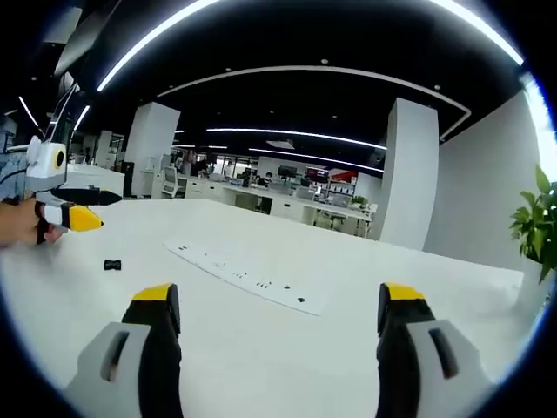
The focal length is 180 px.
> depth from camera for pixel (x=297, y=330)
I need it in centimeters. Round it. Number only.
16
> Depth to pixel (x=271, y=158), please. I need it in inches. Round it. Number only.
190
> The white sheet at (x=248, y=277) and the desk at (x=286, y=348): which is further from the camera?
white sheet
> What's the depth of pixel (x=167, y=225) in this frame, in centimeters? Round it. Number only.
39
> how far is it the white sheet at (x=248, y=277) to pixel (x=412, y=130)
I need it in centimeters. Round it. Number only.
291
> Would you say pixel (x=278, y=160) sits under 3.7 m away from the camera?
no
